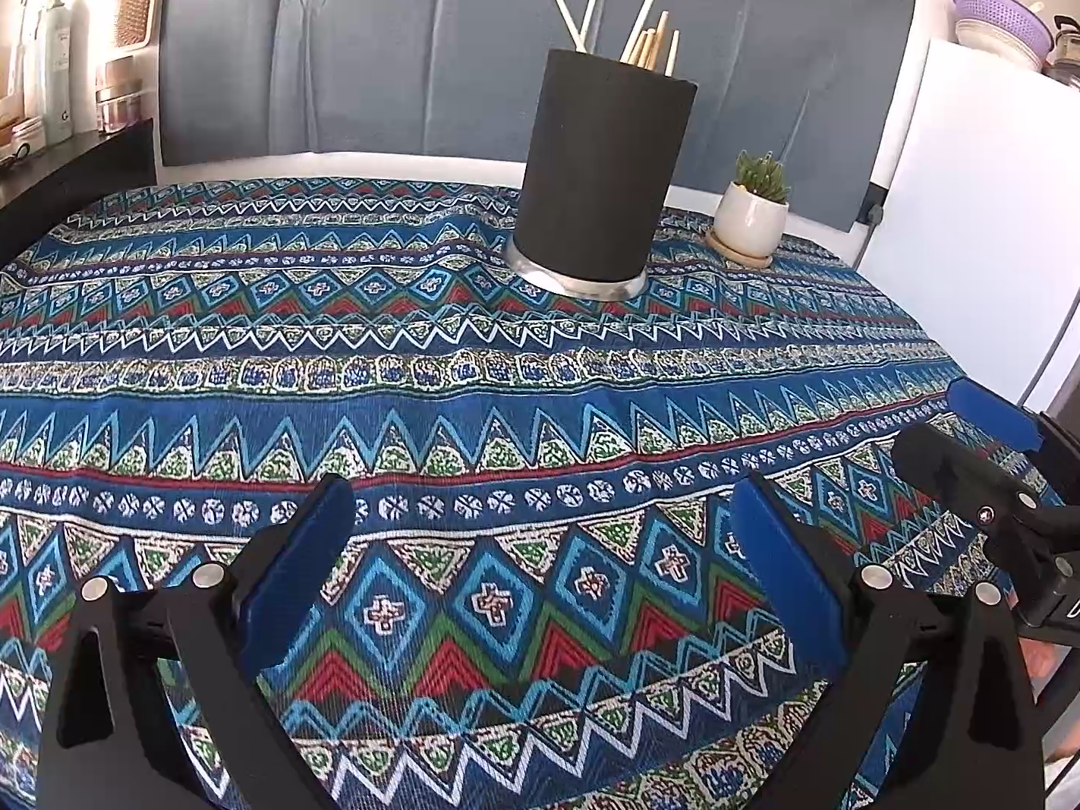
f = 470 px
depth at the white pot (centimetres) = 45
depth to the tall black cylindrical holder (centimetres) = 27
width (the tall black cylindrical holder) (centimetres) = 10
true distance the white pot at x=750, y=223 to the tall black cylindrical holder at x=611, y=121 (centimetres) = 26
